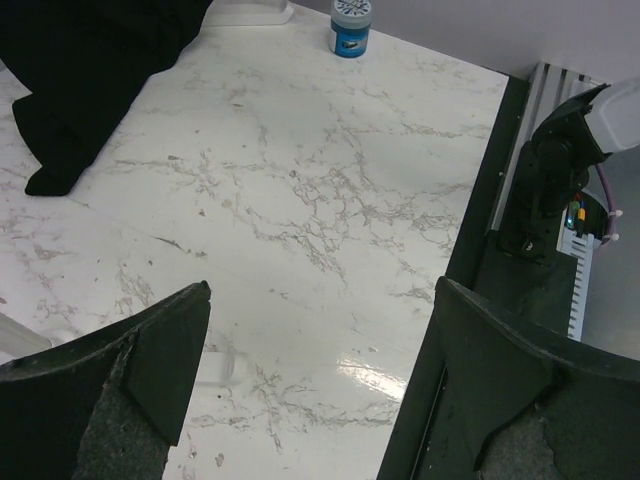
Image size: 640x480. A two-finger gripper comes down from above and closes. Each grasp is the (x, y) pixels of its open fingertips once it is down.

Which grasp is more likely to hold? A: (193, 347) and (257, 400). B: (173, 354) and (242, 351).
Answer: A

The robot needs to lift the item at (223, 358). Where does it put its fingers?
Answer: [[223, 397], [230, 345]]

